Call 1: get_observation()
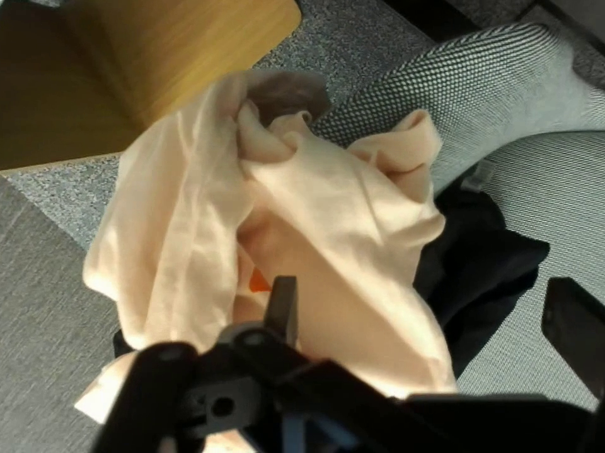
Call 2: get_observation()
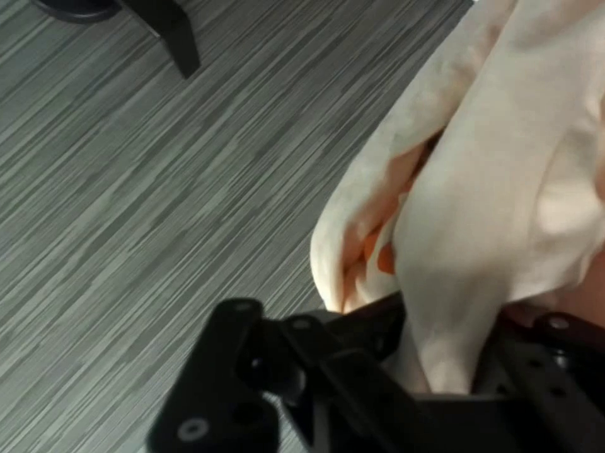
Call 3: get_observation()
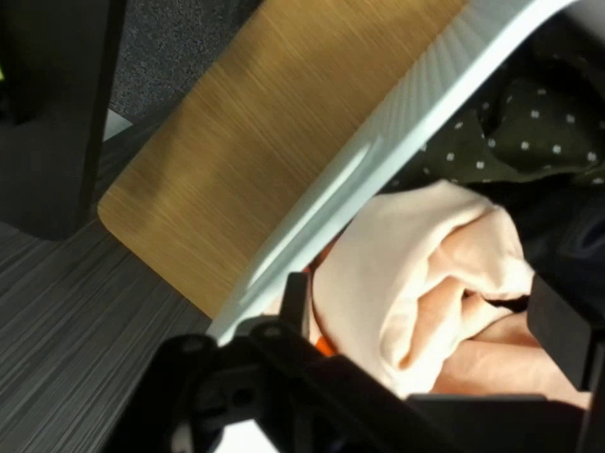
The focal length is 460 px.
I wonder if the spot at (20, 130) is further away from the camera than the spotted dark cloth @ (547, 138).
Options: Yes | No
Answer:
Yes
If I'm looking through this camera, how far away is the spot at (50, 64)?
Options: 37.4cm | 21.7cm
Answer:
21.7cm
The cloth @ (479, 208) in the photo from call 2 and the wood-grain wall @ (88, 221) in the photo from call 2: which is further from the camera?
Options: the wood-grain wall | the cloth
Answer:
the wood-grain wall
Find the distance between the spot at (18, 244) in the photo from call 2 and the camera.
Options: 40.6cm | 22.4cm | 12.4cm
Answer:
40.6cm
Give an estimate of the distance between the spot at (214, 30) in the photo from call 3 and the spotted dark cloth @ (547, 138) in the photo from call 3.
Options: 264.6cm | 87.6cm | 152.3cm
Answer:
87.6cm
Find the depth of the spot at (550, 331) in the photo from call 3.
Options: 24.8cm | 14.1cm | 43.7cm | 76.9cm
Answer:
14.1cm
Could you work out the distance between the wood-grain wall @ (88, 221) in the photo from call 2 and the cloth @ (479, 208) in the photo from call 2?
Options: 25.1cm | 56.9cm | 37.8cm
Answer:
37.8cm
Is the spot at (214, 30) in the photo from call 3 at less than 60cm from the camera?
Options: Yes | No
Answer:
No
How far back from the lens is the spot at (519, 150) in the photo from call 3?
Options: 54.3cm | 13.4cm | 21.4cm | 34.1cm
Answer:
21.4cm
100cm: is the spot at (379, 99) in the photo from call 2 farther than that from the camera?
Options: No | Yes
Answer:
No
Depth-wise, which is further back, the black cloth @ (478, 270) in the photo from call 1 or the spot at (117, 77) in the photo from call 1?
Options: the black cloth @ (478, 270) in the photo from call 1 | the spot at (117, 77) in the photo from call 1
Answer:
the spot at (117, 77) in the photo from call 1
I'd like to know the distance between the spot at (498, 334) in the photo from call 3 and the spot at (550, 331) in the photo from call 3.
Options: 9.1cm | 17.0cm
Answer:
17.0cm
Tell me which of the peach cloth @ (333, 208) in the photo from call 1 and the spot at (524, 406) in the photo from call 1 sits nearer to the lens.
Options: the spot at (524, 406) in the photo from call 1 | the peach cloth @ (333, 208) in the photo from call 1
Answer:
the spot at (524, 406) in the photo from call 1
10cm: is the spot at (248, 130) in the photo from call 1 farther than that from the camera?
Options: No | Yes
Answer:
Yes
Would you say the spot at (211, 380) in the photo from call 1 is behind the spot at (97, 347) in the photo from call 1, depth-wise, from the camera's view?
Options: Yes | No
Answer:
No
